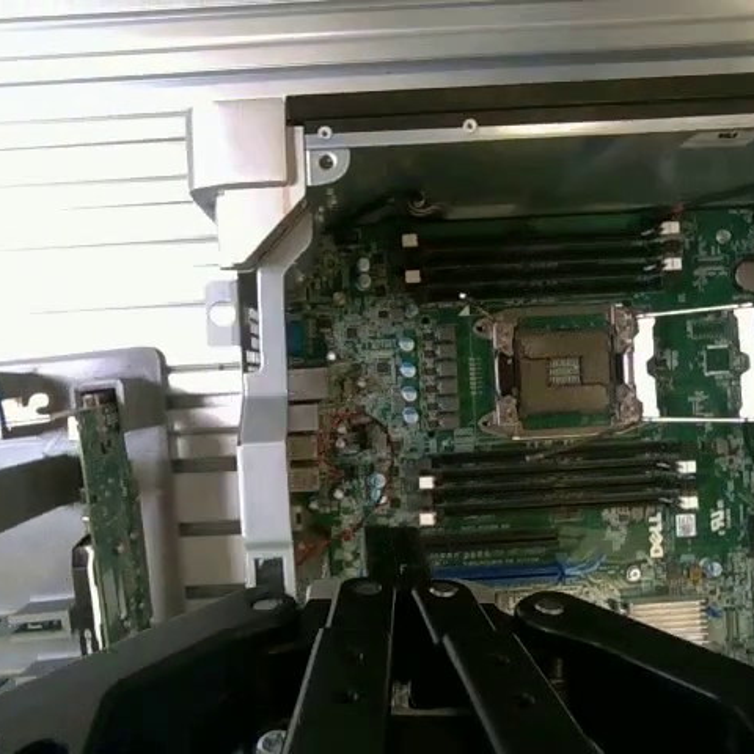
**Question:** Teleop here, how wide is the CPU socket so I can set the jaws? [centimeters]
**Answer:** 8 cm.

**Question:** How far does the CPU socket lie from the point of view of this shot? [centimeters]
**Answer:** 36 cm.

